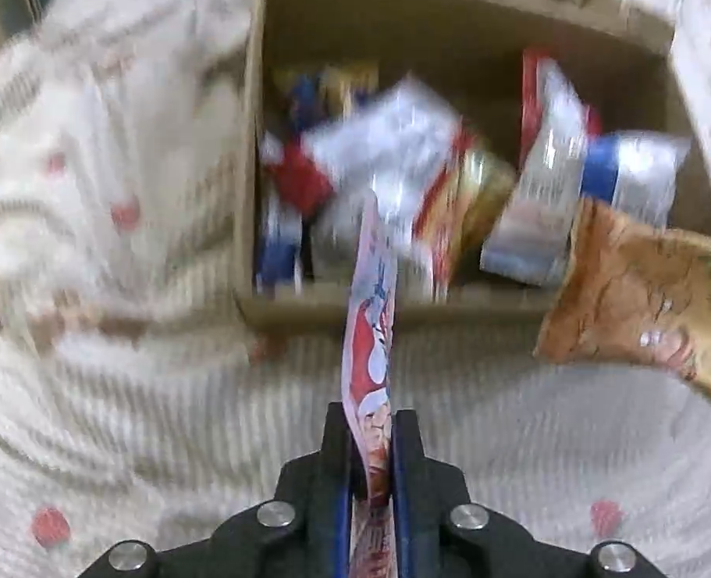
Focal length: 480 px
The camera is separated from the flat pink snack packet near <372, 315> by 11.5 cm.
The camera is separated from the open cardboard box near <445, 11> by 23.0 cm.
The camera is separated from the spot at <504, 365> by 24.7 cm.
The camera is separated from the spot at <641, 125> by 30.2 cm.
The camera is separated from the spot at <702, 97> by 42.8 cm.
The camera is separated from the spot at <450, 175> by 22.1 cm.
